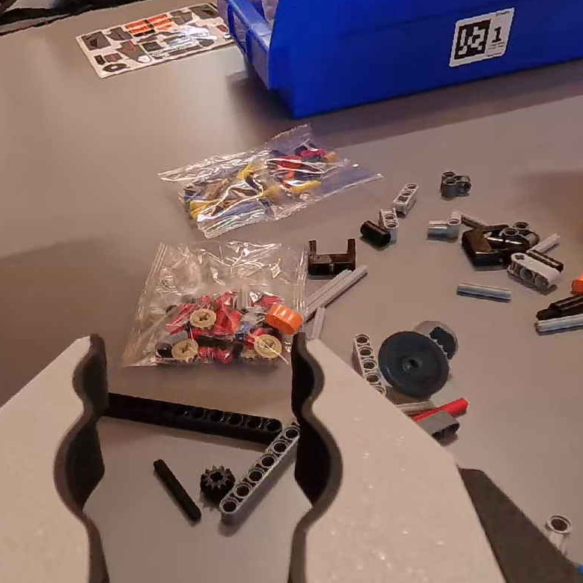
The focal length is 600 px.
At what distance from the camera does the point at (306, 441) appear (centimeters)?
10.4 centimeters from the camera.

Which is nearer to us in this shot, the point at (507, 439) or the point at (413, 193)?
The point at (507, 439), I think.

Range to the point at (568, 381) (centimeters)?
Close to 25.9 centimeters.

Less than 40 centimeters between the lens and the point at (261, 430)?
yes

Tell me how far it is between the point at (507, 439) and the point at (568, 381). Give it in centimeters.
Looks like 4.2 centimeters.

